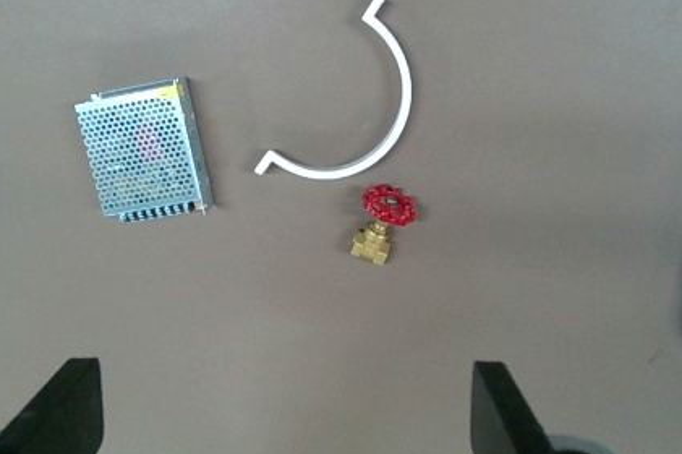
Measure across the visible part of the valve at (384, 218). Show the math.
Physical size ≈ 7.4 cm
Endpoints: (369, 259), (396, 188)
Apparent size = sqrt((396 - 369)^2 + (259 - 188)^2) = 76 px
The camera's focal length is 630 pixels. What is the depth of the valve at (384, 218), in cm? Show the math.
Depth = focal length * physical size / apparent size = 630 * 7.4 / 76 = 61.3 cm
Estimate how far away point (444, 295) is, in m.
0.63
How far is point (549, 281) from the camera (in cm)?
61.8
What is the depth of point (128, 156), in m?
0.59
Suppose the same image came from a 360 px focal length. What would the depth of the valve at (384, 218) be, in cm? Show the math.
Depth = focal length * physical size / apparent size = 360 * 7.4 / 76 = 35.1 cm
